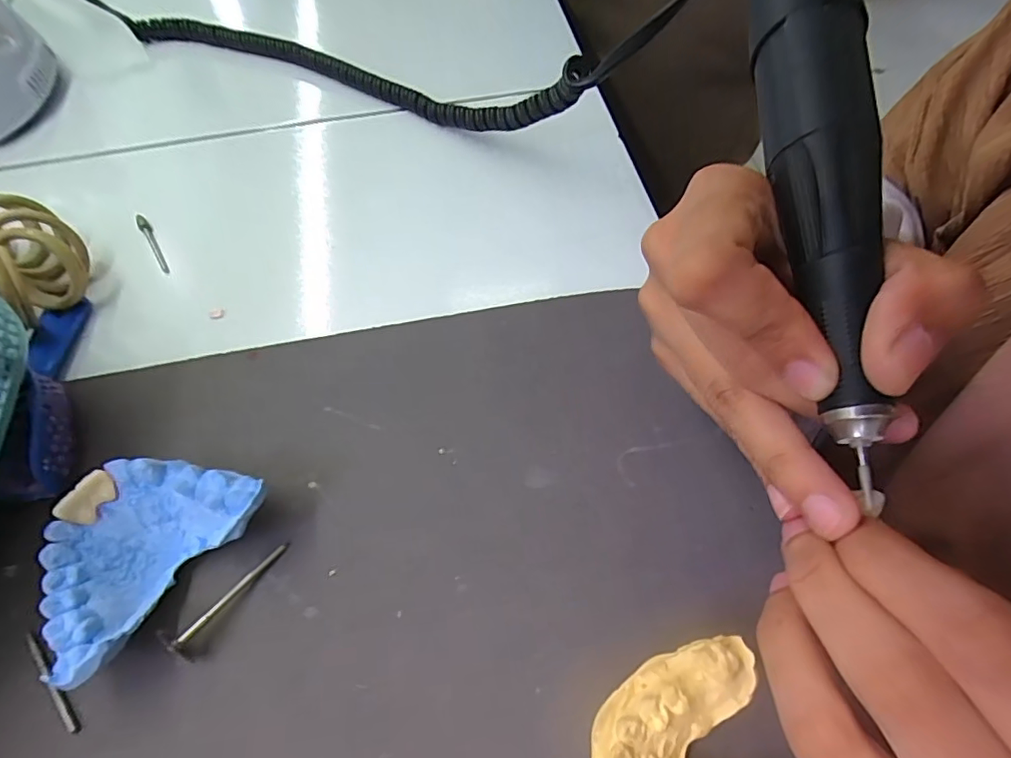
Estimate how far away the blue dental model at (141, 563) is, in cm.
17.6
